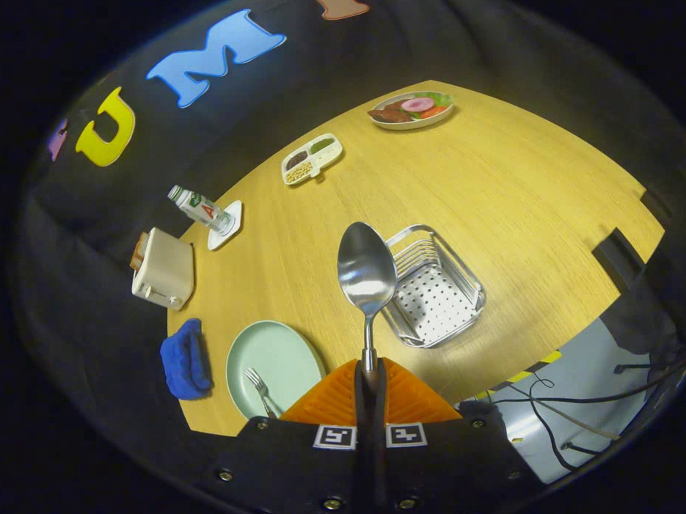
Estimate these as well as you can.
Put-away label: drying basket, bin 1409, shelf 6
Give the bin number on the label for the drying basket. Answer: bin 1409
How much further from the camera does the plate near [274, 358] appear to be than the spoon near [366, 273], in mm? A rough figure will do. Answer: Estimated 166 mm.
How far back from the lens is the table near [520, 193], in mm? A rough figure will do. Answer: 249 mm, roughly.
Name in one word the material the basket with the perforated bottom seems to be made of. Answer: metal
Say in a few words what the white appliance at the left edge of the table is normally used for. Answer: toasting bread
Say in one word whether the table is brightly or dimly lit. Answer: brightly
